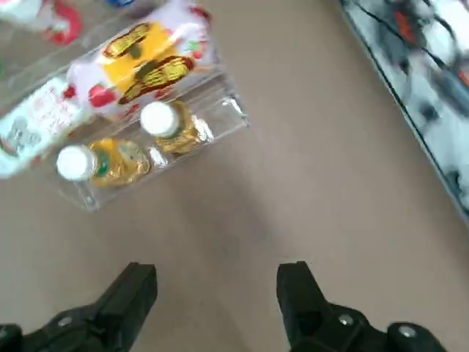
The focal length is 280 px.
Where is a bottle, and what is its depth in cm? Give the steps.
Position in the image: (111, 161)
Edges: (103, 139), (103, 185)
Apparent span = 185 - 139 = 46 px
Real span ≈ 6.5 cm
Depth = focal length * real span / apparent span = 280 * 6.5 / 46 = 39.6 cm
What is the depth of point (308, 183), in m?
0.478
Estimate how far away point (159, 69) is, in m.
0.333
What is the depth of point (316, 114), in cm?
47.3
